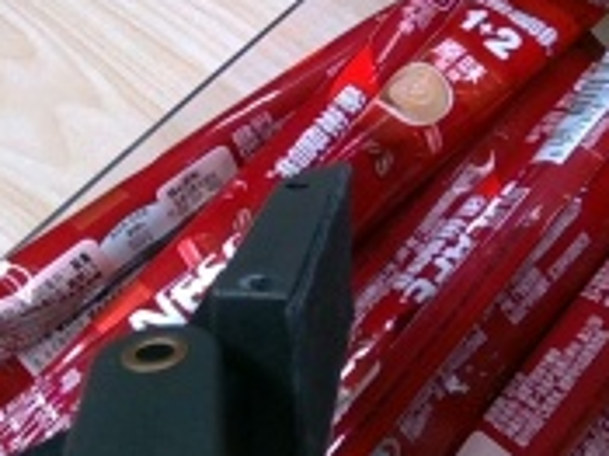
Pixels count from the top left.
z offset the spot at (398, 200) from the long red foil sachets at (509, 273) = 2.4 centimetres
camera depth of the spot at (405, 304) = 12.2 centimetres
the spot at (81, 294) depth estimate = 14.4 centimetres
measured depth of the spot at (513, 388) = 11.8 centimetres
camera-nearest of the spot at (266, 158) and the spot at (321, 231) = The spot at (321, 231)
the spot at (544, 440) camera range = 11.0 centimetres
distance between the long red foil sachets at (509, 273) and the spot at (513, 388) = 1.8 centimetres
